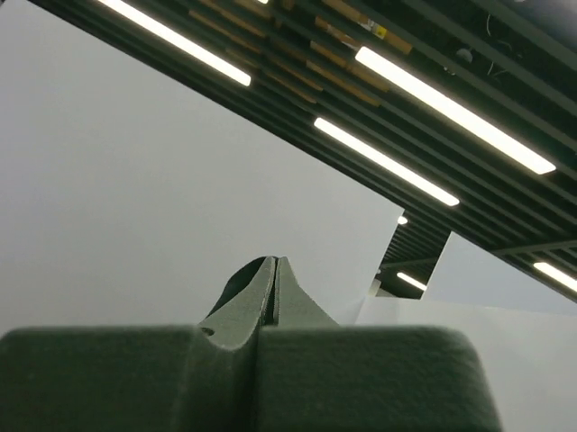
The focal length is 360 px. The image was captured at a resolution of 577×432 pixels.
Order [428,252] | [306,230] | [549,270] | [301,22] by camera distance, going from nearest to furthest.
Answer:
1. [306,230]
2. [301,22]
3. [549,270]
4. [428,252]

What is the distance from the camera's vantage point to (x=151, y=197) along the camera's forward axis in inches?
34.20

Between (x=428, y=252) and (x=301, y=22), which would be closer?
(x=301, y=22)

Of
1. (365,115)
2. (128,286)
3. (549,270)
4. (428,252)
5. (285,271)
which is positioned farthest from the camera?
(428,252)

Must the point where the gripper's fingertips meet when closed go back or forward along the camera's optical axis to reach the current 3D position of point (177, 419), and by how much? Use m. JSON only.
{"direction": "back", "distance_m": 0.116}

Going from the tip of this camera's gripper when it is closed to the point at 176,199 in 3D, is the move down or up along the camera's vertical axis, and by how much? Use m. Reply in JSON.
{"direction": "up", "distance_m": 0.067}

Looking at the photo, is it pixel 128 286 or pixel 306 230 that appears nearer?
pixel 128 286

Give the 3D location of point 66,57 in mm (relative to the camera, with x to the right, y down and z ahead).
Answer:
(-544, -393, 855)

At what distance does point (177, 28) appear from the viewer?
2.163 m

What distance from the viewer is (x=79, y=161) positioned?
840mm

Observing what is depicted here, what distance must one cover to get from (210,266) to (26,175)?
47.1 cm

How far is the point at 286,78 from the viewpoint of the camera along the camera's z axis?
6.948 ft

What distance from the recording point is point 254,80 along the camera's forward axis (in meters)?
2.238

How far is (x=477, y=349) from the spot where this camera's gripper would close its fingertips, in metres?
0.489

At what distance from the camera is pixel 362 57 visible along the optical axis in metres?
1.700

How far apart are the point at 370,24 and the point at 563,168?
46.16 inches

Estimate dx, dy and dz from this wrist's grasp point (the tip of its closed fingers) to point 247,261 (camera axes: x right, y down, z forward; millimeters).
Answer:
(-103, 89, 754)

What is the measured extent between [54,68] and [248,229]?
607 millimetres

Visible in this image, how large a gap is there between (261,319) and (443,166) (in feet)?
7.731

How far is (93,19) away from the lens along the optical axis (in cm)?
237.2

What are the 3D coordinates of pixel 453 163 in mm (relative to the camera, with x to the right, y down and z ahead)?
(951, -324, 2074)

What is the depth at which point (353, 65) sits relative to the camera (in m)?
1.860

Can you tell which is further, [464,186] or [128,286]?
[464,186]

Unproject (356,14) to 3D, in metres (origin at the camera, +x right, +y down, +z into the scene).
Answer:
(0.301, -0.929, 1.607)

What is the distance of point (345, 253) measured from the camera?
95.9 cm

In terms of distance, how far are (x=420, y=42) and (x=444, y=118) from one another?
46.7 centimetres

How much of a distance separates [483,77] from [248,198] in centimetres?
128.1
